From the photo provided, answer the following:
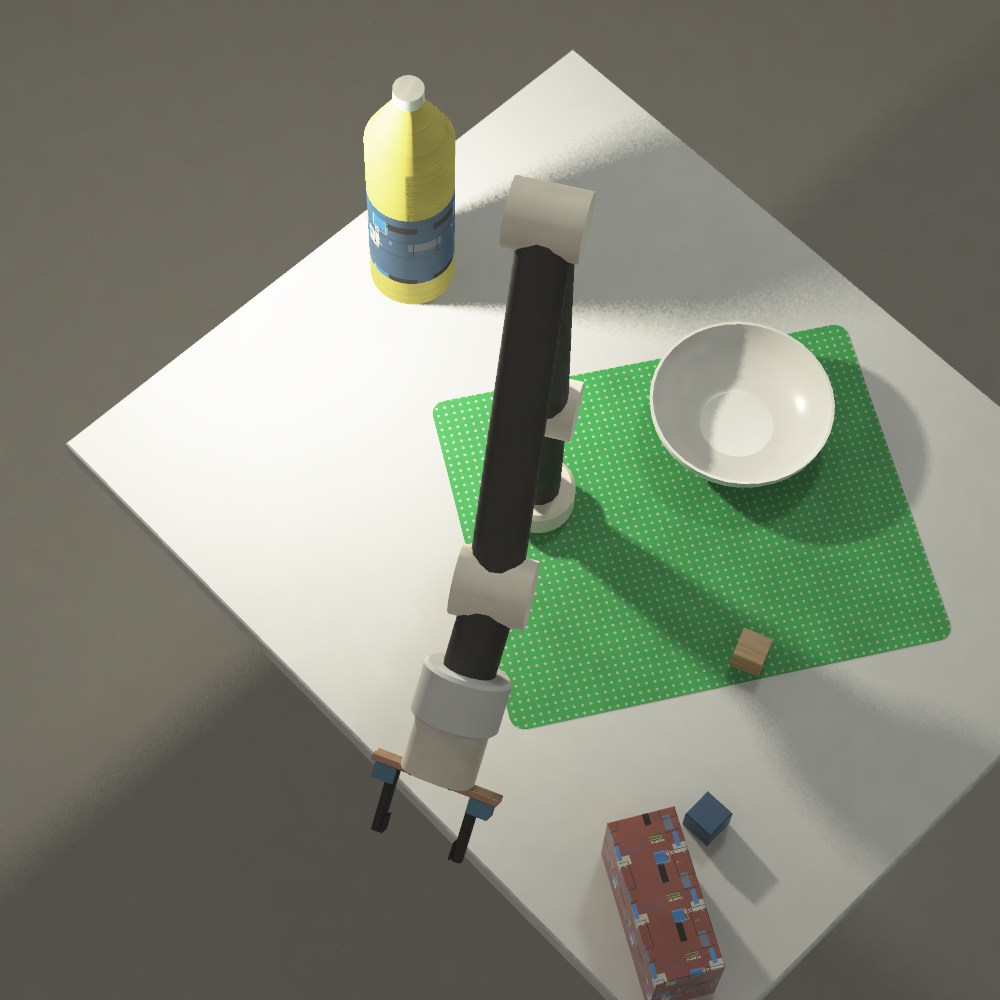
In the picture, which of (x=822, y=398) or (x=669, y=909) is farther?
(x=822, y=398)

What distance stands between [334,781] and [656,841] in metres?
1.085

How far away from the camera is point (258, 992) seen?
2.913m

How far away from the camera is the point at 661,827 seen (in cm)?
202.6

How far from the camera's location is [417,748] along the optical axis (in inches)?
70.75

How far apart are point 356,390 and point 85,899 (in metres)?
0.982

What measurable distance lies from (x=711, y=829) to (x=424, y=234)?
2.123 feet

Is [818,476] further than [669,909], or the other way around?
[818,476]

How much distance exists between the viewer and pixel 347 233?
2405mm

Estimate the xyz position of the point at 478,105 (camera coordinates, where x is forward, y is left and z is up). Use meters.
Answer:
(3.539, 0.033, 0.613)

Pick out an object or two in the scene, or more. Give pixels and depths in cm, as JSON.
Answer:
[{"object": "box", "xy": [661, 907], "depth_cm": 199.4}, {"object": "bottle", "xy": [410, 195], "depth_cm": 218.8}]

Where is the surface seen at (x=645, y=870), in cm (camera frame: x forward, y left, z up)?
(200.8, -12.8, -32.7)

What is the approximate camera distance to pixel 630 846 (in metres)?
2.018

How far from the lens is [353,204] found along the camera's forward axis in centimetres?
345.2

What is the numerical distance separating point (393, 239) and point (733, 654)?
531 mm

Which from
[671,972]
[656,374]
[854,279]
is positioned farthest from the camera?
[854,279]

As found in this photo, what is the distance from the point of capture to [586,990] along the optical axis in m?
2.923

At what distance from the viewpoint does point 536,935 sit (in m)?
2.954
